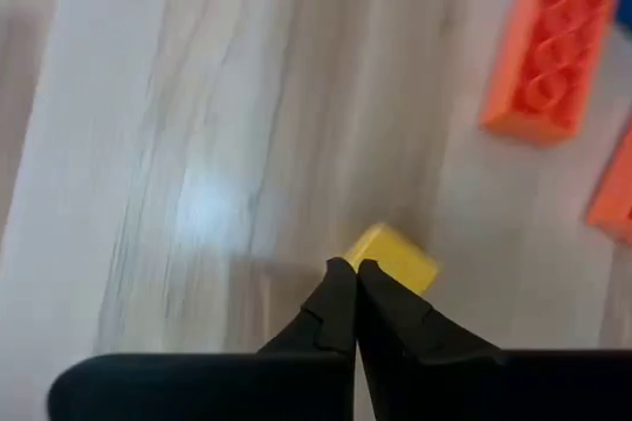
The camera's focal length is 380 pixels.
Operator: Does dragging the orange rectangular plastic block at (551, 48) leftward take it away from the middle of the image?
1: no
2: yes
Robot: 1
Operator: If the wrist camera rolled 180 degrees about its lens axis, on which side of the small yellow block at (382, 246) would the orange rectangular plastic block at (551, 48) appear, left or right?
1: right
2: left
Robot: 2
